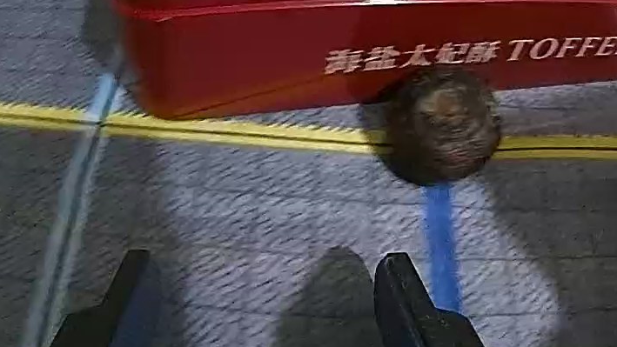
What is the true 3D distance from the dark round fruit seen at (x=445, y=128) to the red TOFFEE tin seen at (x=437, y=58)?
approx. 2.7cm

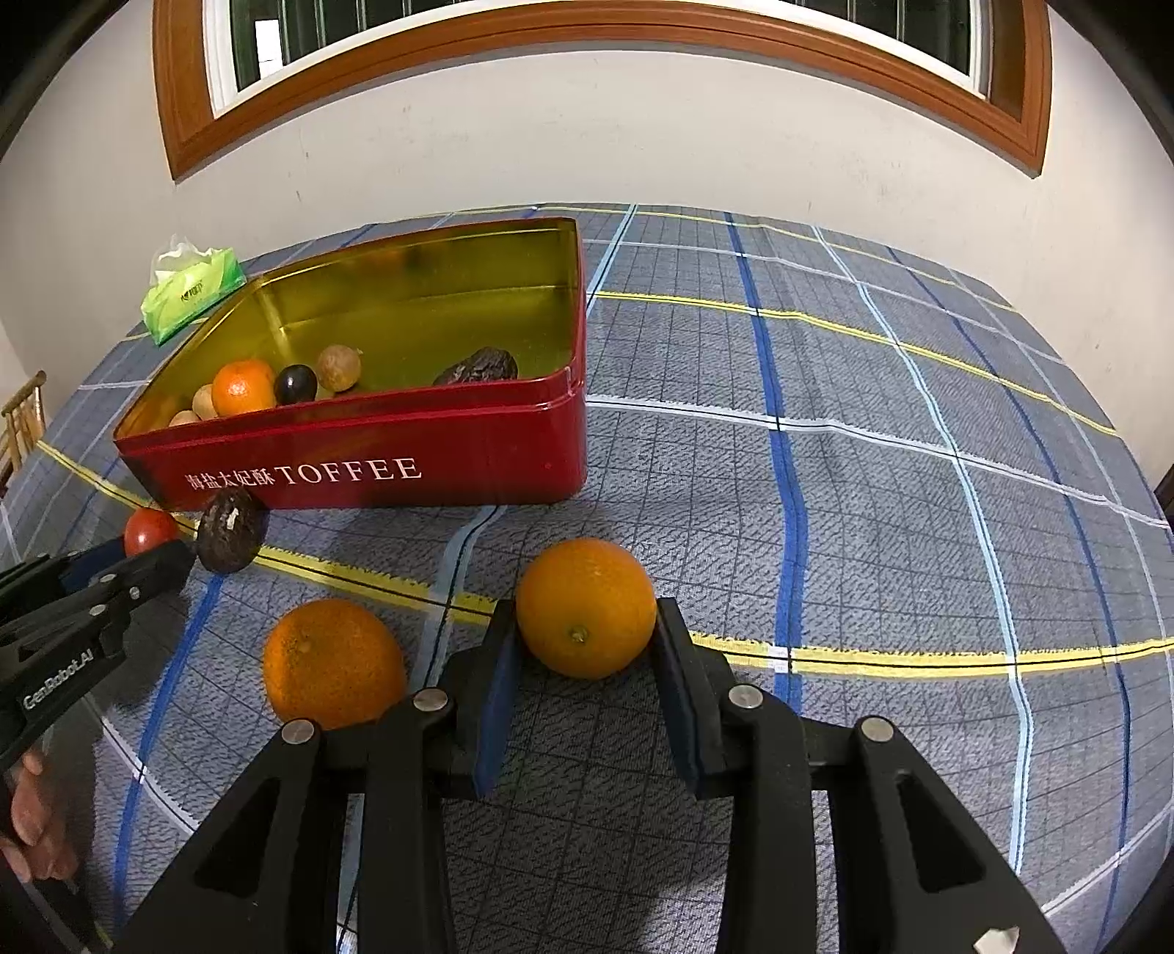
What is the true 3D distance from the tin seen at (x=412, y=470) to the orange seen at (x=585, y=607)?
approx. 8.0cm

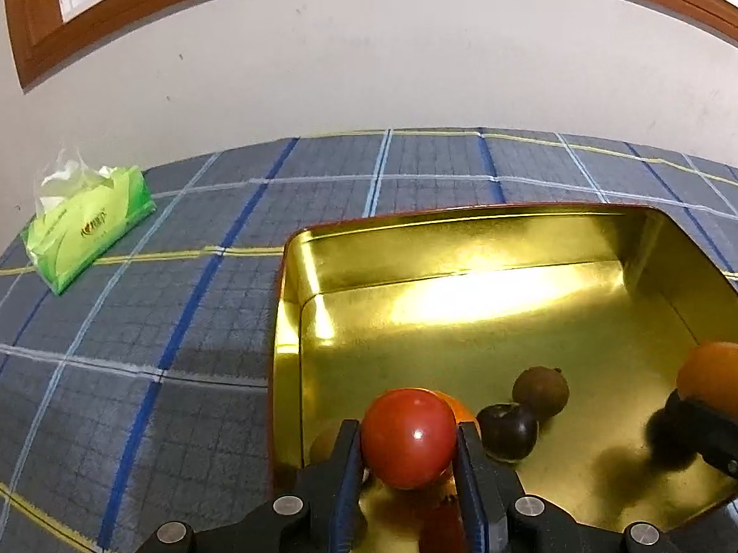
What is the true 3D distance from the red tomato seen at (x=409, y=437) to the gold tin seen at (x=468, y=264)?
approx. 14.9cm

